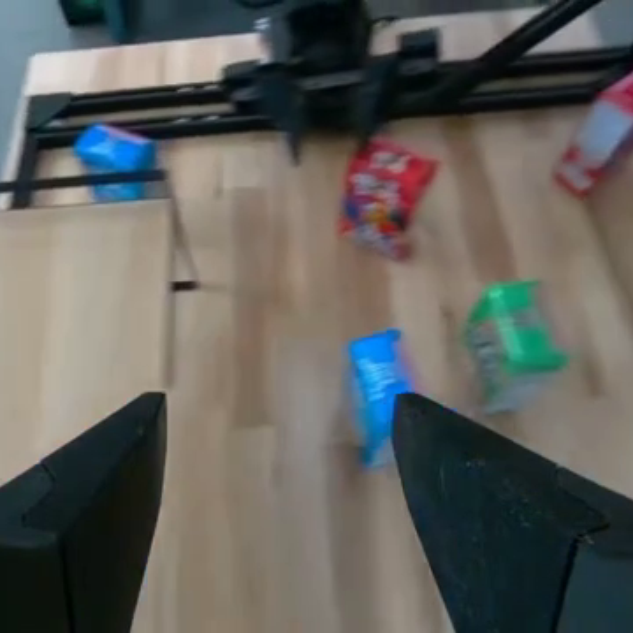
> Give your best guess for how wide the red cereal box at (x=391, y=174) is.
About 6.8 cm
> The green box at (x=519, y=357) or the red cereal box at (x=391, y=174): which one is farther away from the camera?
The red cereal box
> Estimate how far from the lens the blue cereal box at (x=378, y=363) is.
About 42.4 cm
